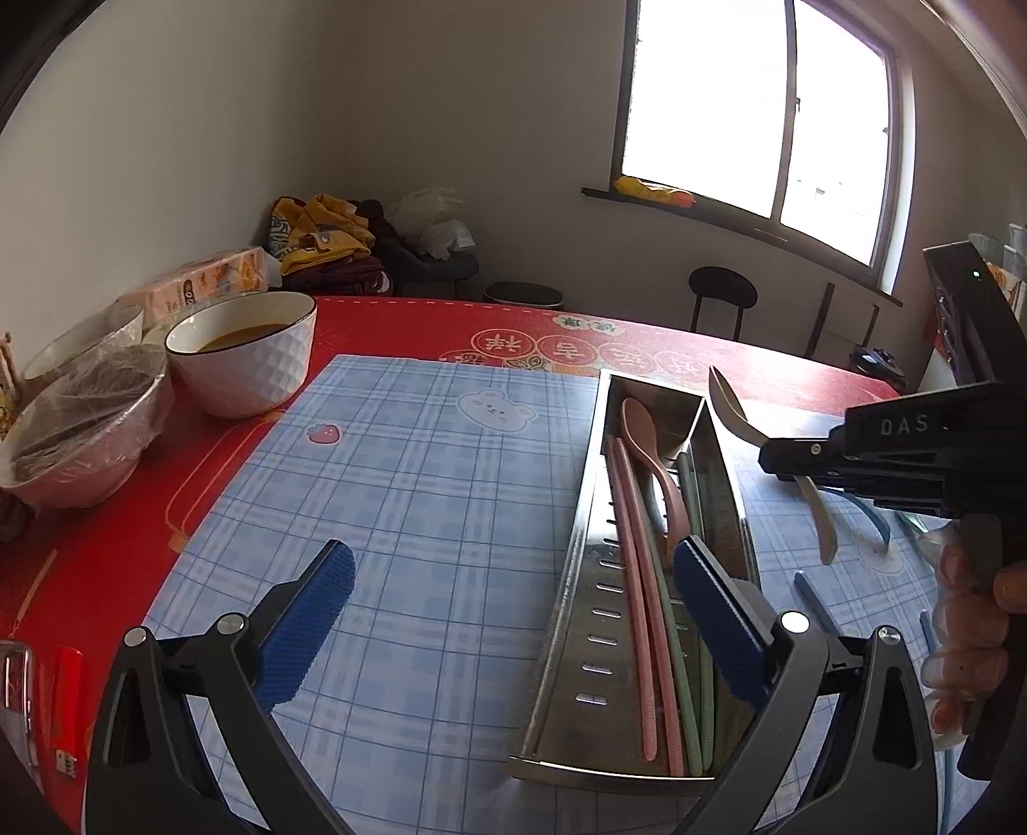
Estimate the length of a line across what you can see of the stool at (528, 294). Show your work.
Actual size ≈ 22.9 cm
Edges: (485, 289), (562, 299)
Size in the image = √((562 − 485)² + (299 − 289)²) = 78 px
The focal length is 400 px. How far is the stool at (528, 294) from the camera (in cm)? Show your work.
Depth = focal length × actual size ÷ size in the image = 400 × 22.9 ÷ 78 = 117.4 cm
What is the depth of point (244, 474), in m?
0.23
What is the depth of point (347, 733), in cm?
11.5
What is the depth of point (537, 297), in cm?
109.2
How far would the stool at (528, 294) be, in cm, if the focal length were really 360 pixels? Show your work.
Depth = focal length × actual size ÷ size in the image = 360 × 22.9 ÷ 78 = 105.7 cm
